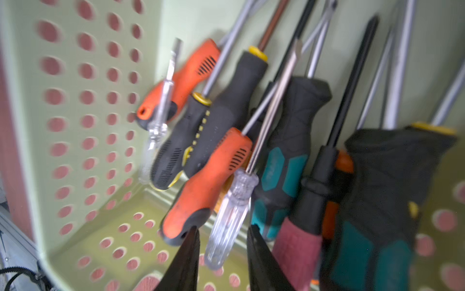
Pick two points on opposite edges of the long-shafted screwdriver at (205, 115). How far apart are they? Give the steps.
True size ≈ 11.1 cm
Opposite edges: (151, 171), (261, 59)
Apparent size = √((261 − 151)² + (171 − 59)²) = 157 px
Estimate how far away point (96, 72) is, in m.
0.105
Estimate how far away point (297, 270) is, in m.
0.086
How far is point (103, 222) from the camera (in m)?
0.141
